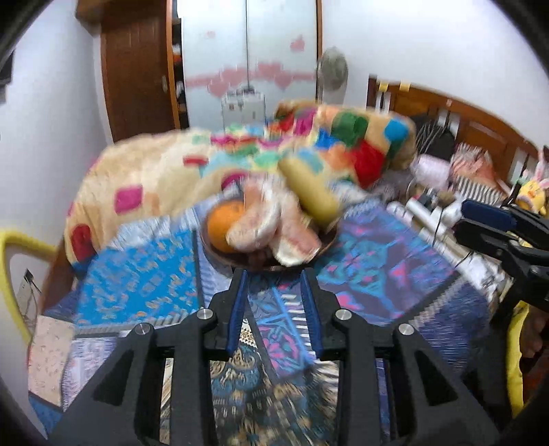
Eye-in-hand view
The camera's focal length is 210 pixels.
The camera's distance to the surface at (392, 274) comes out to 0.22 metres.
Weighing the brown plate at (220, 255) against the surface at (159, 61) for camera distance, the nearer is the brown plate at (220, 255).
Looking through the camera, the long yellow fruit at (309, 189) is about 0.25 metres away.
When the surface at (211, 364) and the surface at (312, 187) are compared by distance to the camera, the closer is the surface at (211, 364).
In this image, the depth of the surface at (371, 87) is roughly 1.32 metres.
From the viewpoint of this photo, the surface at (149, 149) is 0.66 metres away.
